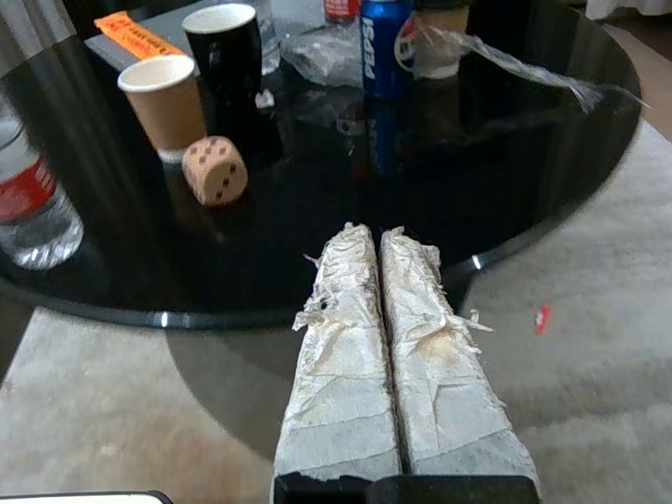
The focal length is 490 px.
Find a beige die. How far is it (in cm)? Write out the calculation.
Pixel: (215, 170)
Edges: (200, 139), (230, 203)
Span in pixels = sqrt((230 - 200)^2 + (203 - 139)^2) = 71 px
True span: about 6.7 cm
Distance from the camera = focal length * true span / span in pixels = 490 * 6.7 / 71 = 46.2 cm
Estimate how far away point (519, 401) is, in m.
0.746
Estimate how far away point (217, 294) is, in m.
0.399
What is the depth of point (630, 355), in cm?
77.7
